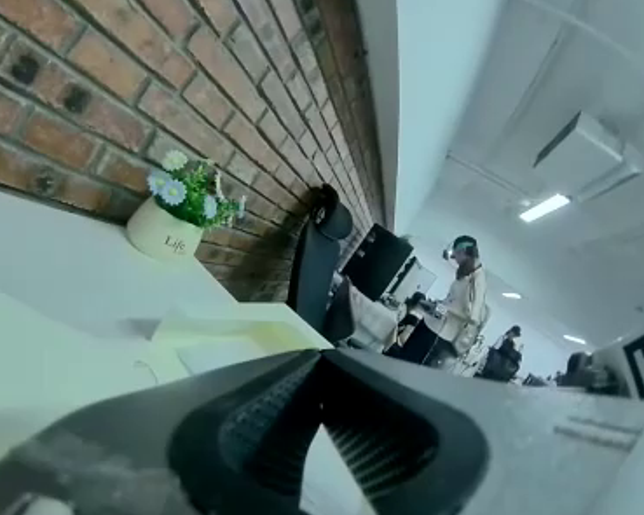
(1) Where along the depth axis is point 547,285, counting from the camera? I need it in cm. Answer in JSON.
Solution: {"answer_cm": 385.0}
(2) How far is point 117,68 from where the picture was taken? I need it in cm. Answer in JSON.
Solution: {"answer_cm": 23.6}
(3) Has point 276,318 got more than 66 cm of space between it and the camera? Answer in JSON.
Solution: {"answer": false}
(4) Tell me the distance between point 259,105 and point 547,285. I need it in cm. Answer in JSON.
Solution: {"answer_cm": 531.7}
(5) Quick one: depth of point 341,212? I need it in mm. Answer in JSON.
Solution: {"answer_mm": 999}
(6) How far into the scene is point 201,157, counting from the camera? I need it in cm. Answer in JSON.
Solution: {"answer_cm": 45.7}
